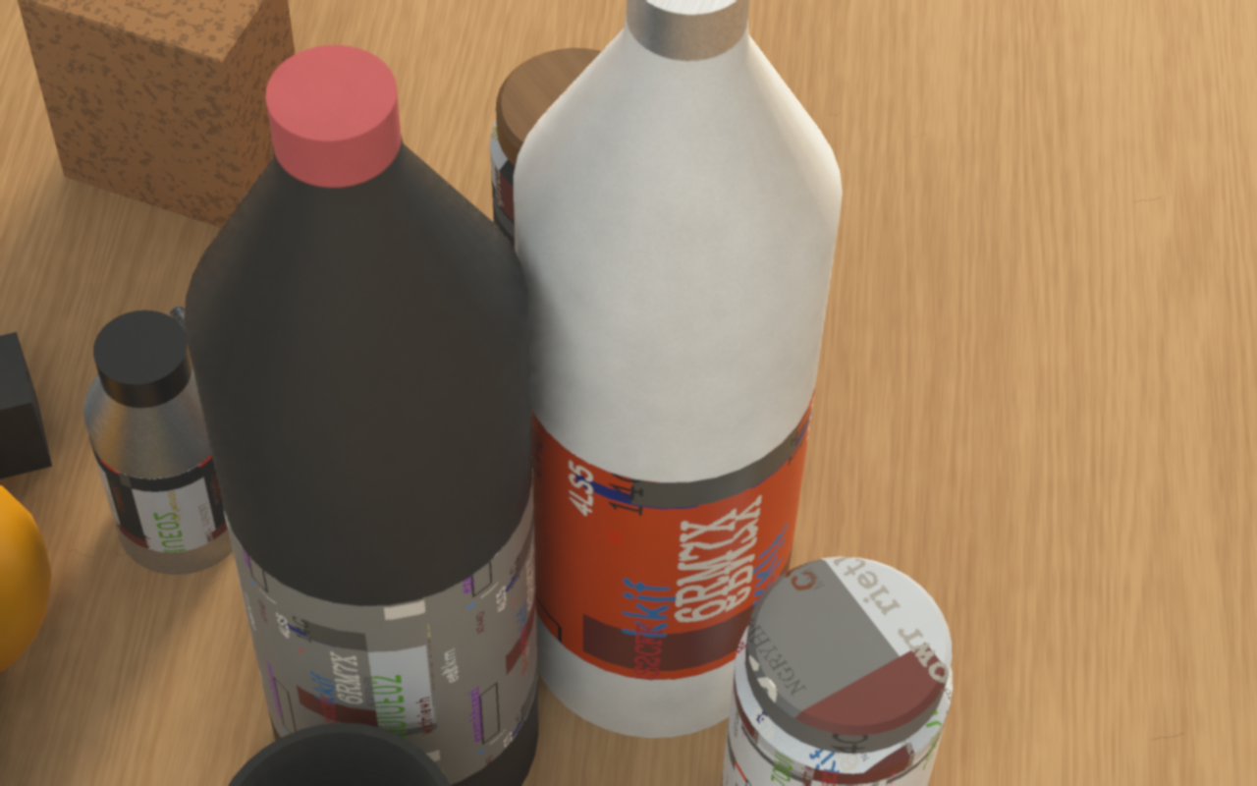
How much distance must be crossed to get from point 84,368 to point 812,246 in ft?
1.199

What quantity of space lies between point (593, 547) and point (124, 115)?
29.5 cm

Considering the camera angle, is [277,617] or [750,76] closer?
[750,76]

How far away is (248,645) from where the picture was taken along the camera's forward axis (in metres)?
0.806

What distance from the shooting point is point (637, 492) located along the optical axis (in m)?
0.668

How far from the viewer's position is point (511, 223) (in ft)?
2.701

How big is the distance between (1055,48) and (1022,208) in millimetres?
91

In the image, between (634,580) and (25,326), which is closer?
(634,580)

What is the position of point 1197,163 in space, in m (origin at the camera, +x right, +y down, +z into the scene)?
(0.230, -0.093, 0.944)

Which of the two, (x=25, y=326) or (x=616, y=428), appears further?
(x=25, y=326)

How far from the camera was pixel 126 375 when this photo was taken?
0.746 metres

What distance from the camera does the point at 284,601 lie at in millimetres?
649

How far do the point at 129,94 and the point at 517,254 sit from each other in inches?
11.34

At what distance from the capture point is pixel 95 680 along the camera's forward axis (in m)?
0.797

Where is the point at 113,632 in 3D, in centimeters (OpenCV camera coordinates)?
(-17.8, 8.3, 80.8)

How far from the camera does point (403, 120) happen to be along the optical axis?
3.116 feet

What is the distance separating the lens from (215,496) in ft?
2.612
